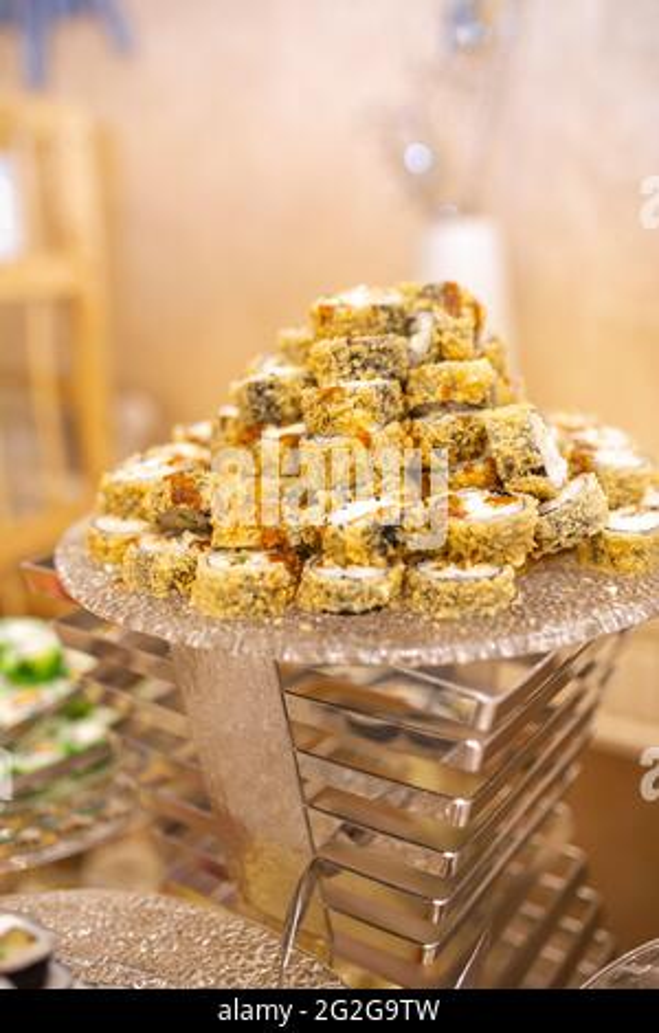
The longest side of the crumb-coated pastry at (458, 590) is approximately 4.4 cm.
